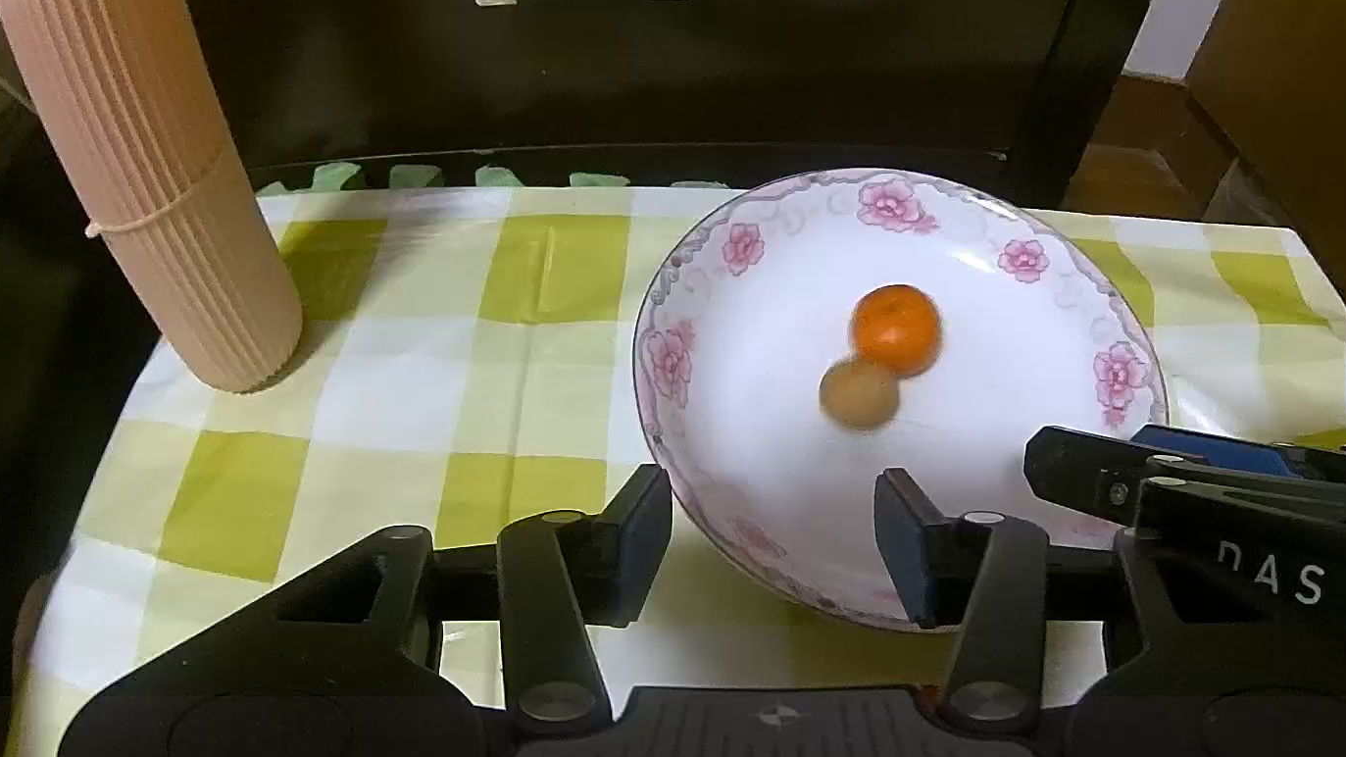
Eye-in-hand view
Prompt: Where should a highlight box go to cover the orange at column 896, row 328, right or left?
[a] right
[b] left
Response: a

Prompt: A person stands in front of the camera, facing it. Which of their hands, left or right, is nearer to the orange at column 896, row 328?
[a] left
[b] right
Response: a

